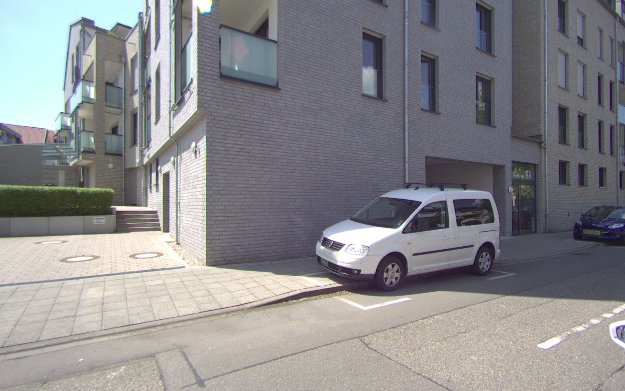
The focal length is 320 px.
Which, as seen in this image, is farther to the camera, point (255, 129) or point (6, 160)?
point (6, 160)

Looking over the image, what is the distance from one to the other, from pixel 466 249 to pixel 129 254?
7.57m

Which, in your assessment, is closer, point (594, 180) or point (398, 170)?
point (398, 170)

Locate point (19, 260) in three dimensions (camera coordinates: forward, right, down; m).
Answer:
(6.64, -6.13, 1.24)

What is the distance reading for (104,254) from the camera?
24.3ft

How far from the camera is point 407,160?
10.7 metres

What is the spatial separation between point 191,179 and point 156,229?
5.37 m

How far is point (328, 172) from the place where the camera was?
889 centimetres

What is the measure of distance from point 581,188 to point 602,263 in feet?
46.2

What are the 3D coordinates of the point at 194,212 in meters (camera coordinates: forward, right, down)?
(7.70, -2.89, 0.34)

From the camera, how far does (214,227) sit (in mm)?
7094

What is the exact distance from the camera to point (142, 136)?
1650 cm

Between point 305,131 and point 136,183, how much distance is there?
13.6 metres

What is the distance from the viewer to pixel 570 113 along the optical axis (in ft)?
59.9

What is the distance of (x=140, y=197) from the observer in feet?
55.1

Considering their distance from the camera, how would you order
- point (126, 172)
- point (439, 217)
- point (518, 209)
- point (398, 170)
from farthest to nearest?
point (126, 172)
point (518, 209)
point (398, 170)
point (439, 217)

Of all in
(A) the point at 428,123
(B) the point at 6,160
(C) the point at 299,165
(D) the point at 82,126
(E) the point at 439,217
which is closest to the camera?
(E) the point at 439,217

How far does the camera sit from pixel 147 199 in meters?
16.0

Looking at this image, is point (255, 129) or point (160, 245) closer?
point (255, 129)

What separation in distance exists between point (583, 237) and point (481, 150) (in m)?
5.43

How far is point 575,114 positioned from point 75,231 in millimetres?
26196

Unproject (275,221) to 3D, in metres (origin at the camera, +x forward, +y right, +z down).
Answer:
(7.98, -0.98, 0.57)

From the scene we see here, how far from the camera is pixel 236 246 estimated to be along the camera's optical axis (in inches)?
291
